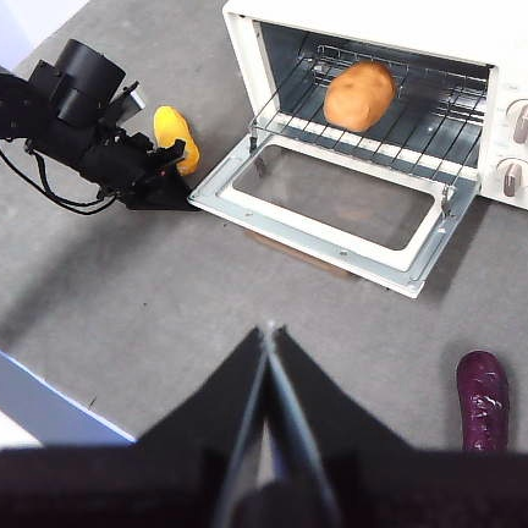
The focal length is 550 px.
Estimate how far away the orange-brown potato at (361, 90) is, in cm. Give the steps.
True size ~ 8.0 cm
Edge pixels: (340, 127), (378, 63)
Apparent size = sqrt((378 - 340)**2 + (127 - 63)**2) = 74 px
Depth = focal length * true size / apparent size = 550 * 8.0 / 74 = 59.5 cm
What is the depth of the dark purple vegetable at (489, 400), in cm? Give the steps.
True size ~ 3.8 cm
Edge pixels: (461, 404), (507, 399)
Apparent size = sqrt((507 - 461)**2 + (404 - 399)**2) = 46 px
Depth = focal length * true size / apparent size = 550 * 3.8 / 46 = 45.4 cm
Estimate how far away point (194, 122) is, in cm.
80.0
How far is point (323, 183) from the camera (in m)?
0.689
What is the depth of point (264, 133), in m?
0.713
